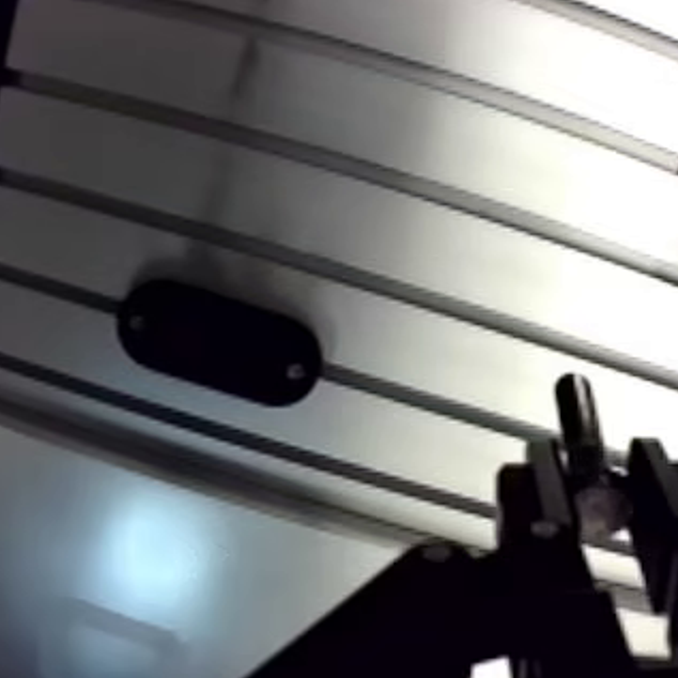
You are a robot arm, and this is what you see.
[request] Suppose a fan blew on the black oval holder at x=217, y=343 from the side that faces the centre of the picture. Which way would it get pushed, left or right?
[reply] left
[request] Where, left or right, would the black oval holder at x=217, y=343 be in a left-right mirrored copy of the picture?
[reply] right
